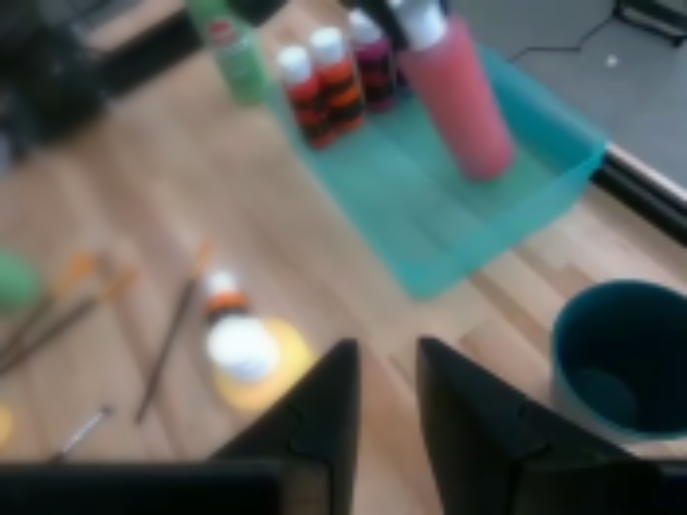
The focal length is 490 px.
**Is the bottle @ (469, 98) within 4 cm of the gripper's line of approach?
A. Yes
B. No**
B

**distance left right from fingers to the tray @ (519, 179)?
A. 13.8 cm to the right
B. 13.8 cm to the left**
A

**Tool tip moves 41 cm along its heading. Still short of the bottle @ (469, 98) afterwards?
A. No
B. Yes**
A

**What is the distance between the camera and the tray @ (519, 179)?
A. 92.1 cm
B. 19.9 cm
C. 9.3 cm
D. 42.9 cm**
D

